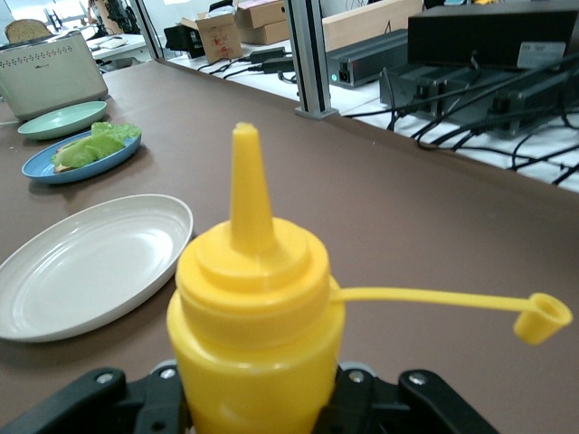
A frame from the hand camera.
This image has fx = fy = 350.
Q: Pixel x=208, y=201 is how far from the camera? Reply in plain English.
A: 43.1 centimetres.
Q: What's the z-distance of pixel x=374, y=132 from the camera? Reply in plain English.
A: Its depth is about 51.2 centimetres.
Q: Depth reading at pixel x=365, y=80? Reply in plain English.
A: It's roughly 71.3 centimetres from the lens.
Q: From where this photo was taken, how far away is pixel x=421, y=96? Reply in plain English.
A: Its depth is about 52.2 centimetres.
